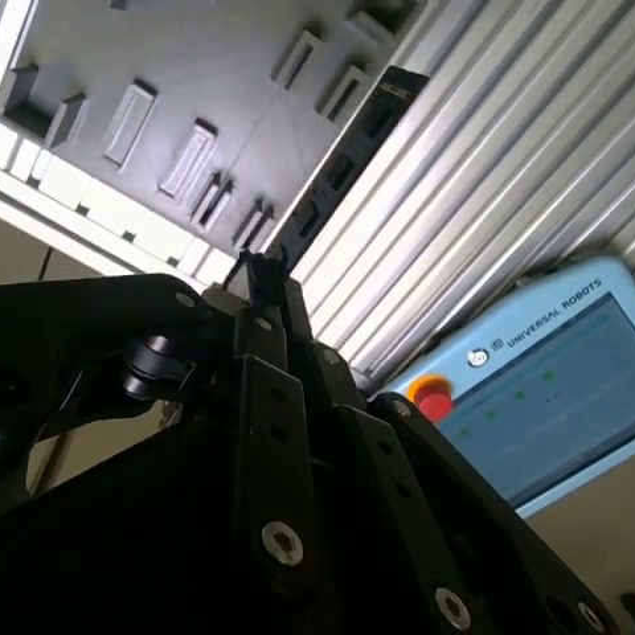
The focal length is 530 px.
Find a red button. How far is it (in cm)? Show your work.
Pixel: (433, 400)
Edges: (425, 385), (447, 414)
Apparent span = sqrt((447 - 425)^2 + (414 - 385)^2) = 36 px
Real span: about 2.9 cm
Depth = focal length * real span / apparent span = 530 * 2.9 / 36 = 42.7 cm
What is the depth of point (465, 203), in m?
0.393
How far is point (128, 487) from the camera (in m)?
0.071
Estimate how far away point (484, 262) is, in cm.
41.6
